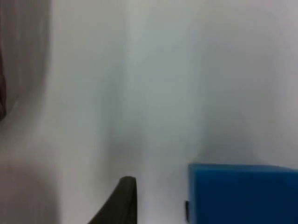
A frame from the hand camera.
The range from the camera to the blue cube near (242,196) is 11.9 cm.
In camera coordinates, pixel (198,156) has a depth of 17.0 cm.
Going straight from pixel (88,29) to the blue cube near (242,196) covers 13.8 cm.
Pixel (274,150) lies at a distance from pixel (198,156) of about 4.3 cm.
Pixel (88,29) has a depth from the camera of 18.7 cm.
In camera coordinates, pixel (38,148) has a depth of 18.1 cm.
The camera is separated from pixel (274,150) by 16.6 cm.
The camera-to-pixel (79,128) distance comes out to 18.0 cm.
